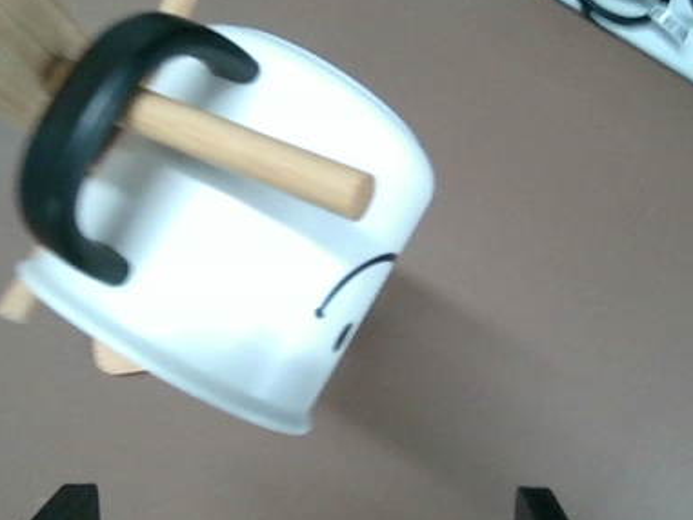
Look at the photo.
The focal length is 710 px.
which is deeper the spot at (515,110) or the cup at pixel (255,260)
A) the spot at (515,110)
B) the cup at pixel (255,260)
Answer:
A
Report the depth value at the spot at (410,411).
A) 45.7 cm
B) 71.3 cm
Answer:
A
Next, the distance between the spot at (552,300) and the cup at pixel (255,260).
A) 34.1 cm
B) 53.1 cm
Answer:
A
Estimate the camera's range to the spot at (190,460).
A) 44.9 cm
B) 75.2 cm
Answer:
A
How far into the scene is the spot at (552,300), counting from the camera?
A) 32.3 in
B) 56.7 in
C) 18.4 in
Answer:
C
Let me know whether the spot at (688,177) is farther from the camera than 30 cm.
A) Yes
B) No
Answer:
A
